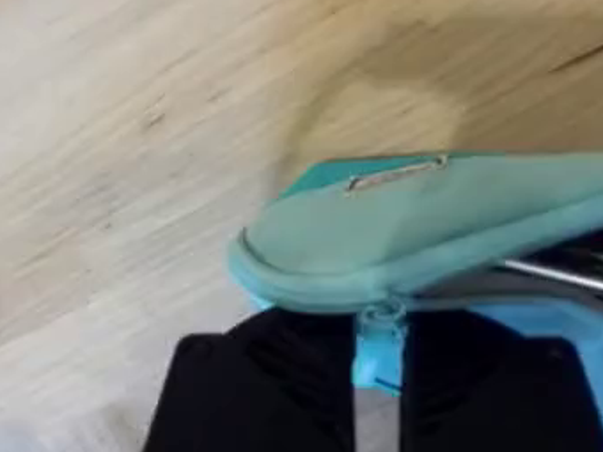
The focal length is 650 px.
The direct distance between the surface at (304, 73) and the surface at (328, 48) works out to 0.5 inches.
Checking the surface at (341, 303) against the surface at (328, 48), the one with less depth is the surface at (341, 303).
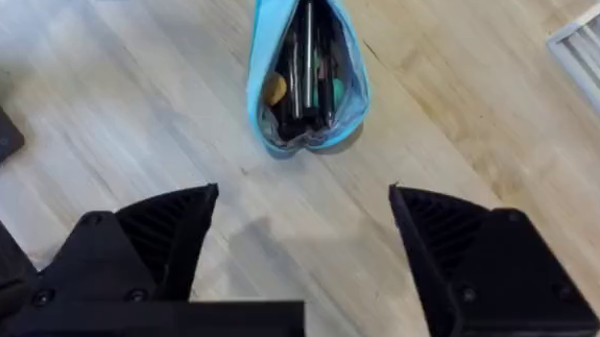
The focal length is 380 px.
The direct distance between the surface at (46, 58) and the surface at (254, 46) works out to 9.5 inches.
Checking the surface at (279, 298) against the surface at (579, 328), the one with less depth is the surface at (579, 328).
